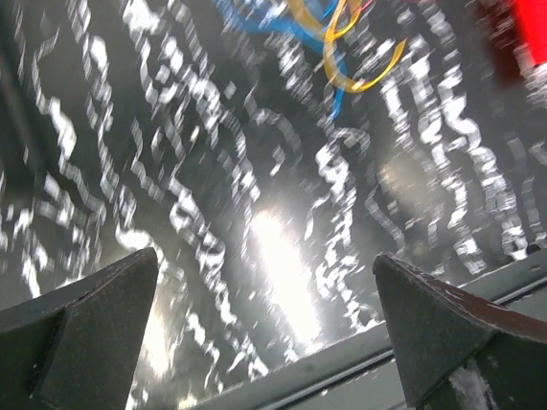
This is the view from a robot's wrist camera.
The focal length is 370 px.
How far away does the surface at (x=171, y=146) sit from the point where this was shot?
37.6 cm
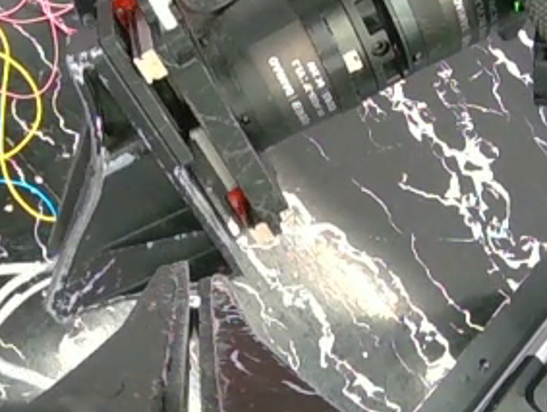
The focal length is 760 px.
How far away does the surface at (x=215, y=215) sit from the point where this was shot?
25.4 cm
